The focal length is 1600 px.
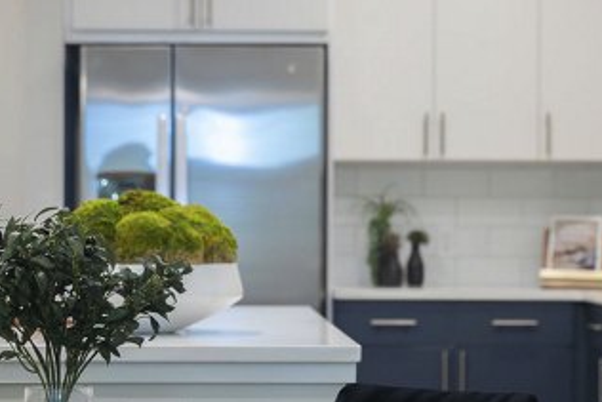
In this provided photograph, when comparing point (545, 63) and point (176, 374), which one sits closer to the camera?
point (176, 374)

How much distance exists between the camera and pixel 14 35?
19.6ft

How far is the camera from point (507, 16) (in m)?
5.82

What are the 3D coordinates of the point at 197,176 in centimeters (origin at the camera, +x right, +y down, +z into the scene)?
(-35, -8, 542)

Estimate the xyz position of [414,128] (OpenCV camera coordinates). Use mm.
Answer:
(410, -261, 5776)

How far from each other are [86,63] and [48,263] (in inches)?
136

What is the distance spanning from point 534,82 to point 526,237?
68 cm

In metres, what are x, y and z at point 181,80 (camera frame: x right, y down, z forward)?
(-0.40, -0.41, 5.44)

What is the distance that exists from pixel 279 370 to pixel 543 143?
3.10 meters

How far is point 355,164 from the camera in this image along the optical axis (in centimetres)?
614

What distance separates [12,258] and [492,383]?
3.65m

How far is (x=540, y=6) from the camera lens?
5825 mm

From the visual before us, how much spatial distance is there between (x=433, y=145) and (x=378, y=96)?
269mm

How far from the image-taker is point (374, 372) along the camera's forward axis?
5489 mm

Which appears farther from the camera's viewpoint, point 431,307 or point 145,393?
point 431,307

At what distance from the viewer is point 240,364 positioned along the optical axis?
114 inches

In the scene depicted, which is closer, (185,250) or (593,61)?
(185,250)

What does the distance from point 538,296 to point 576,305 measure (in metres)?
0.14

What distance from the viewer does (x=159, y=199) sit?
318 cm

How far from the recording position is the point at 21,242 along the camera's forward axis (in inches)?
82.0

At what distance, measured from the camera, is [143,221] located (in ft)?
9.93
